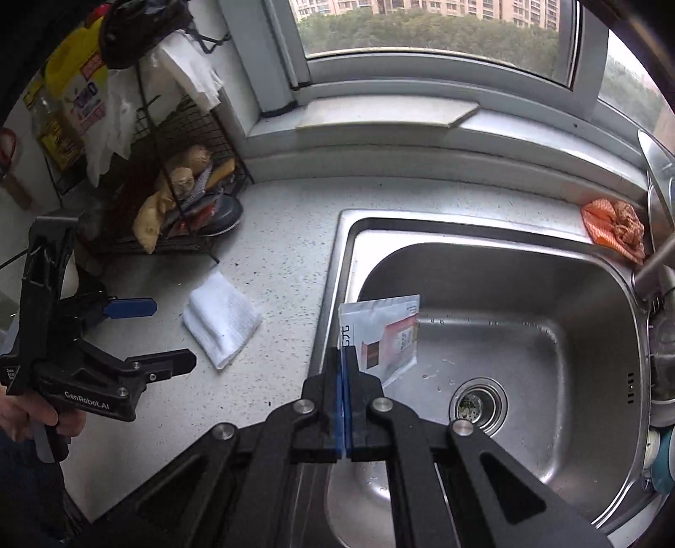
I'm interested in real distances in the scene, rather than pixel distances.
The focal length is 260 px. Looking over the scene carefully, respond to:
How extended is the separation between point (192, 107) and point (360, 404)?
1.129ft

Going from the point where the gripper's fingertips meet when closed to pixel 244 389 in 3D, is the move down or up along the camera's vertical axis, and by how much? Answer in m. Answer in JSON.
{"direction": "down", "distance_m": 0.058}

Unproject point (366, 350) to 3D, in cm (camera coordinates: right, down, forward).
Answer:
(1.5, 3.5, 14.0)

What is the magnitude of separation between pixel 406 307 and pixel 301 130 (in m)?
0.238

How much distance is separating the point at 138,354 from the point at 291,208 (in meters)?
0.278

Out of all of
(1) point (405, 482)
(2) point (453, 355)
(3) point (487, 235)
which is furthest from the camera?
(2) point (453, 355)

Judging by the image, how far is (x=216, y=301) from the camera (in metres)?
0.247

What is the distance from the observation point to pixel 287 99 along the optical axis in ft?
0.931

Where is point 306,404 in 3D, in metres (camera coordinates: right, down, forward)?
(-0.011, 0.039, 0.079)

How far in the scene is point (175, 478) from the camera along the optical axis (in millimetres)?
43

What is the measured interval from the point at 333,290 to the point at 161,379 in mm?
166

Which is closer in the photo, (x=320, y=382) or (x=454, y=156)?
(x=320, y=382)

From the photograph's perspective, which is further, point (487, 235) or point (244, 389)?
point (487, 235)

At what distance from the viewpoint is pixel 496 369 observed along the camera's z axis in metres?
0.346

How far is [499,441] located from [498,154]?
412 millimetres

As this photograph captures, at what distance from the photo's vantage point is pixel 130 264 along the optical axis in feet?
1.084

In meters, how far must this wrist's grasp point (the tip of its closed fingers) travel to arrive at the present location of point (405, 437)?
0.070

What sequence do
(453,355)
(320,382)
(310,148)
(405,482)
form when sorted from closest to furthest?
(405,482), (320,382), (310,148), (453,355)

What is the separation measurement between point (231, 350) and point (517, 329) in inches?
16.76

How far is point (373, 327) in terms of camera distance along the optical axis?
0.468 feet

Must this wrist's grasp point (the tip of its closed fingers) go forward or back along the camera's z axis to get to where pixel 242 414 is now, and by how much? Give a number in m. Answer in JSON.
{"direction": "forward", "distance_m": 0.073}

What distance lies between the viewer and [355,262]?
261mm

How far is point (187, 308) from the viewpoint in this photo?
251 mm

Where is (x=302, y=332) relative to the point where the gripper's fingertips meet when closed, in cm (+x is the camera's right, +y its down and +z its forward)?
(-3.5, 0.5, 9.9)

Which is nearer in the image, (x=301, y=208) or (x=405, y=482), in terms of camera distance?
(x=405, y=482)

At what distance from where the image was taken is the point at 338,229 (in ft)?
0.893

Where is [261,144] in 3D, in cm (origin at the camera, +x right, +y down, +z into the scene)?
(-10.4, -18.9, 29.4)
